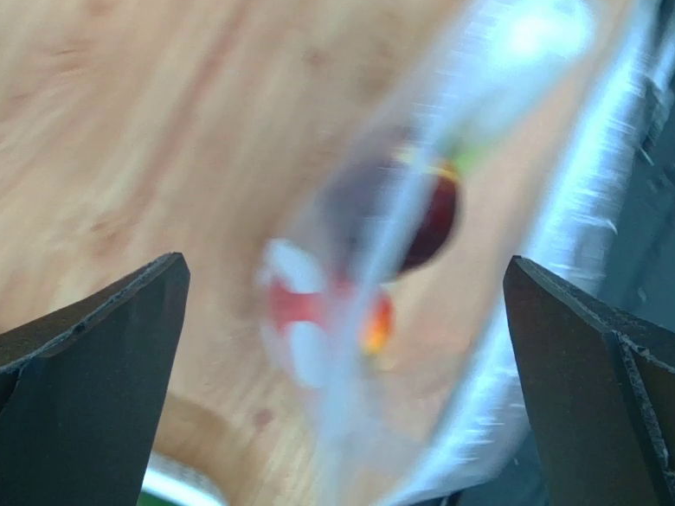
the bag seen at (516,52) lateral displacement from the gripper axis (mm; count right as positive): 67
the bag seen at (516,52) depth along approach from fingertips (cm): 11
